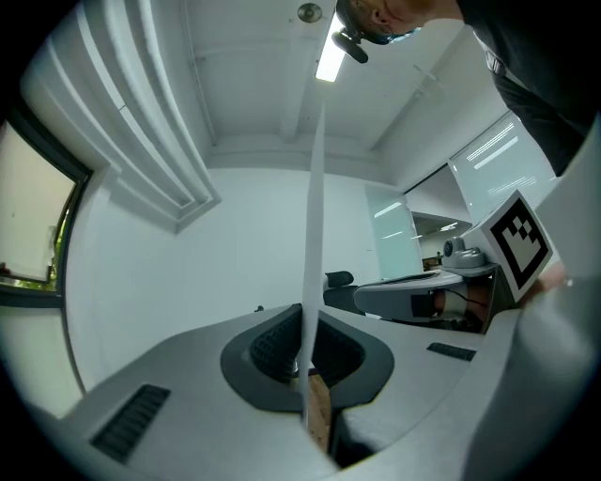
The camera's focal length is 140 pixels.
viewer distance to the surface at (414, 227) ... 2.0 m
point-to-point distance the surface at (402, 189)–the surface at (259, 294) ... 2.8 m
the surface at (383, 228) depth (from camera) ... 1.9 m
